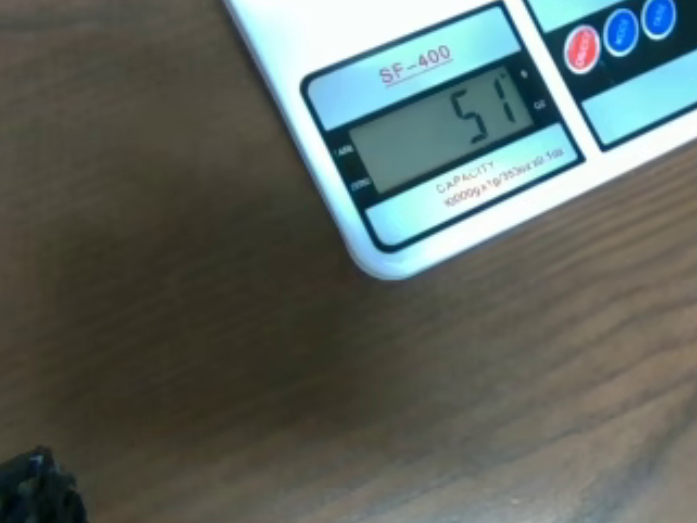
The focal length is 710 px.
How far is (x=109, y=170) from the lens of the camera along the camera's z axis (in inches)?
8.39

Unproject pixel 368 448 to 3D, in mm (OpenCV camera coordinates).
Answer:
(6, 51, 194)

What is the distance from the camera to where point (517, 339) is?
0.662 feet

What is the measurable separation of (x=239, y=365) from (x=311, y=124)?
0.070m

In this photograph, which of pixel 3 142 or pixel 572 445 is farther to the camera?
pixel 3 142

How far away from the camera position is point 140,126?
0.217 meters

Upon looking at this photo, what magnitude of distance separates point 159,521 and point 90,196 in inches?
3.66

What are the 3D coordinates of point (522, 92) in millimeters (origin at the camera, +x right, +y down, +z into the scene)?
(51, -50, 203)

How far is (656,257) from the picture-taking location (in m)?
0.208

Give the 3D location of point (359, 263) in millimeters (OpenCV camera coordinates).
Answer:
(3, 1, 193)

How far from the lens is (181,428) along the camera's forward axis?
0.195 m

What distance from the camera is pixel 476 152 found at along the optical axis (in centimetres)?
19.9

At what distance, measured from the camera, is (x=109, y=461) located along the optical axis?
0.193 m

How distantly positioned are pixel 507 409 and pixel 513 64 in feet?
0.329

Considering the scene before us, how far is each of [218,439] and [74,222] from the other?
0.075m

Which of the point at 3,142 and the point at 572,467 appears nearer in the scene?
the point at 572,467

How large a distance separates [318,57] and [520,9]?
0.063 m

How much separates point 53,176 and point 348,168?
0.087m

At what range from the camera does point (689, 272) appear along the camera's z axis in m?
0.207

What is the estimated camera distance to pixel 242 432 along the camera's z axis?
19.5cm

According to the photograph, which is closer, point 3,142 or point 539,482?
point 539,482
